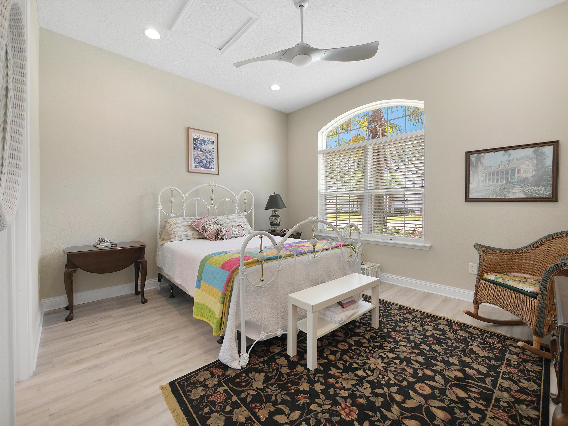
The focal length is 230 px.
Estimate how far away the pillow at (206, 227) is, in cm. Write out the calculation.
Endpoints: (191, 221), (214, 239)
Actual span ≈ 41.6 cm
Span in pixels = √((214 - 191)² + (239 - 221)²) = 29 px
Distance = focal length × actual span / span in pixels = 230 × 41.6 / 29 = 329.9 cm
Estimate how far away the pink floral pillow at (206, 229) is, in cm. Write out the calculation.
Endpoints: (191, 221), (214, 240)
Actual span ≈ 41.9 cm
Span in pixels = √((214 - 191)² + (240 - 221)²) = 30 px
Distance = focal length × actual span / span in pixels = 230 × 41.9 / 30 = 321.2 cm
